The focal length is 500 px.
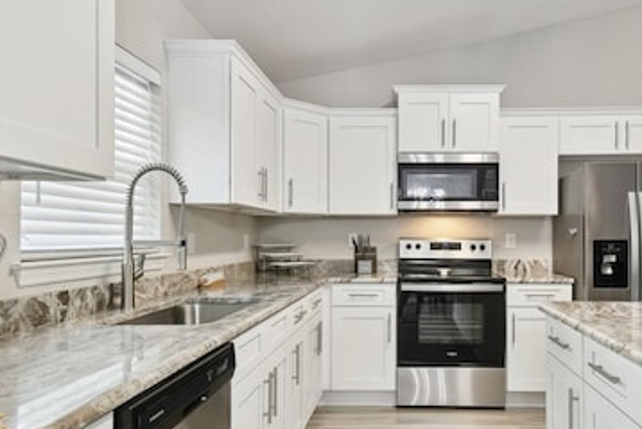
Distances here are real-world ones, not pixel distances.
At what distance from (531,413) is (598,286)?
1.01 metres

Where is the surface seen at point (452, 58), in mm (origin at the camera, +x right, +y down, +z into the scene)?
(1156, -1337, 4243)

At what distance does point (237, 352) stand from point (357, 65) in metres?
3.16

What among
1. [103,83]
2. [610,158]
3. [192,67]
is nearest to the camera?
[103,83]

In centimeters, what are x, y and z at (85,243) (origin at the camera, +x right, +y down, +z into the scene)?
(-93, 13, 219)

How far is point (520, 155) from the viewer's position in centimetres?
364

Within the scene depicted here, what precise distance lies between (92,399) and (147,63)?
204cm

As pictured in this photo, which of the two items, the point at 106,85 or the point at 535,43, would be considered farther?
the point at 535,43

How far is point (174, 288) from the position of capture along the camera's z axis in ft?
8.85

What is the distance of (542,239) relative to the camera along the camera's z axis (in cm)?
393

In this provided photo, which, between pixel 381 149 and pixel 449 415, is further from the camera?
pixel 381 149

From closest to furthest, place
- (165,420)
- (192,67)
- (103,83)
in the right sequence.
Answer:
(165,420) < (103,83) < (192,67)

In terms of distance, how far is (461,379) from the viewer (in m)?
3.38

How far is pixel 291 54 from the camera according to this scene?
154 inches

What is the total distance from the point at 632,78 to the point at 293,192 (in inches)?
118

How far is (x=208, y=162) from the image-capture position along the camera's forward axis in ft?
9.12

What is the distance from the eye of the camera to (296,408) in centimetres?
269

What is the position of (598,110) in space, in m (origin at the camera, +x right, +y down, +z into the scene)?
(2.13, -0.80, 3.57)

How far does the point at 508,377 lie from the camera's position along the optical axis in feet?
10.9

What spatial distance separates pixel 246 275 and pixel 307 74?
5.83 feet

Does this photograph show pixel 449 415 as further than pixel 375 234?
No

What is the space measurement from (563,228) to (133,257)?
9.77 ft

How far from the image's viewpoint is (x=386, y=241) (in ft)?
13.8
